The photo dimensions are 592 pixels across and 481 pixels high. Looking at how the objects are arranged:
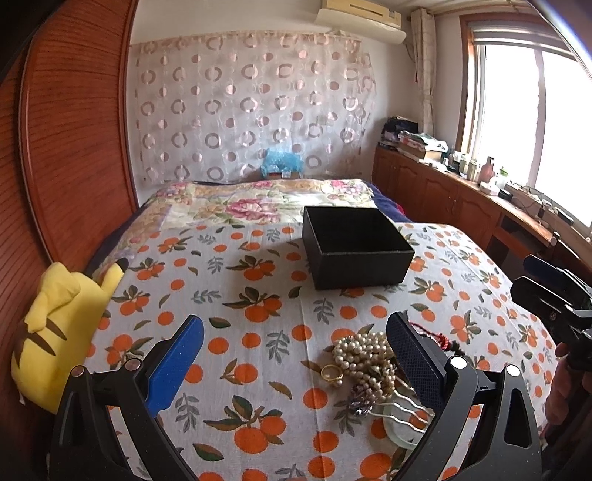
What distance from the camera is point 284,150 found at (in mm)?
1988

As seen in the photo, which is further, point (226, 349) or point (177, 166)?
point (177, 166)

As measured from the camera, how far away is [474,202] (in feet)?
3.538

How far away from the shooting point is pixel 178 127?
1.613 m

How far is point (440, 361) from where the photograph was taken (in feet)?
0.212

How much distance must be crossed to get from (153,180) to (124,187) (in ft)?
3.442

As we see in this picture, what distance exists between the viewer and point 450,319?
24.0cm

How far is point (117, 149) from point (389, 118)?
2.328 m

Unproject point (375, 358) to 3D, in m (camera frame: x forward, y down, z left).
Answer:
(0.187, 0.099, -0.074)

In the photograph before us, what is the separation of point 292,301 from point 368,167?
227.1cm

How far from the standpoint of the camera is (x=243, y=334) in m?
0.221

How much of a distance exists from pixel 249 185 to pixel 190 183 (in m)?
0.391

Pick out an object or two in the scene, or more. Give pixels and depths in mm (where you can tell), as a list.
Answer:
- orange-print cotton bedspread (259, 296): 266 mm
- reddish wooden wardrobe (74, 129)
- pale green jade bangle (401, 430)

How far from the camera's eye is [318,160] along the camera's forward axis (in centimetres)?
206.7

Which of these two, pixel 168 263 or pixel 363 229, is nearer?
pixel 168 263

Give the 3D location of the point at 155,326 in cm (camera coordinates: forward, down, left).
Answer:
(21.3, 8.4, 15.8)

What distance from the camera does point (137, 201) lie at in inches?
42.27

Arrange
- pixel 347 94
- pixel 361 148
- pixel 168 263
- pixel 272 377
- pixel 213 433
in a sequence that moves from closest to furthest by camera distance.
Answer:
pixel 213 433, pixel 272 377, pixel 168 263, pixel 347 94, pixel 361 148
